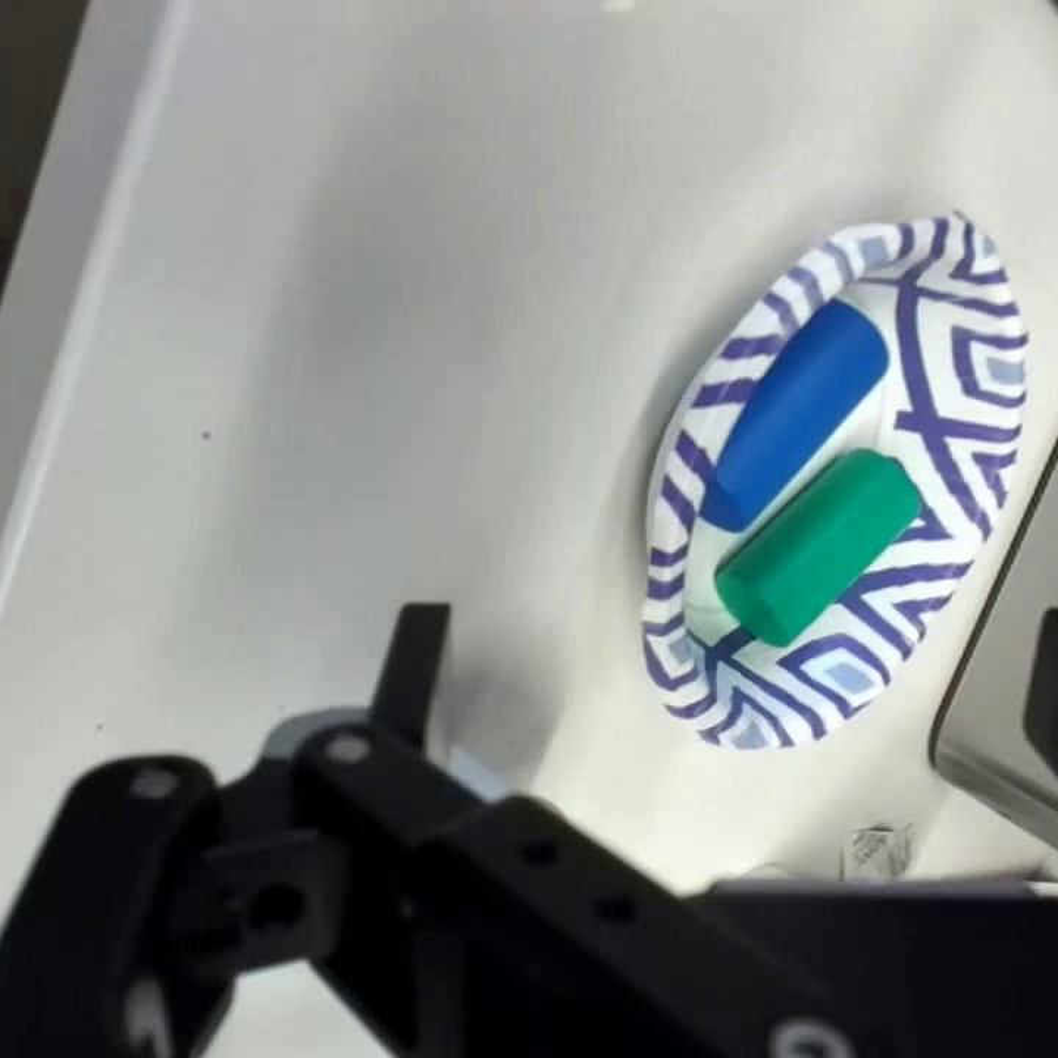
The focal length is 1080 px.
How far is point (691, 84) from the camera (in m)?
0.245
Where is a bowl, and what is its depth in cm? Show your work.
Position in the image: (838, 678)
Opposite edges: (663, 705), (998, 253)
Span in the image = √((998 − 663)² + (705 − 253)²) = 563 px
Actual span ≈ 17.0 cm
Distance from the camera = focal length × actual span ÷ span in the image = 1080 × 17.0 ÷ 563 = 32.6 cm
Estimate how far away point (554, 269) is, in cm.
24.0
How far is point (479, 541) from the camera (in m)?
0.257
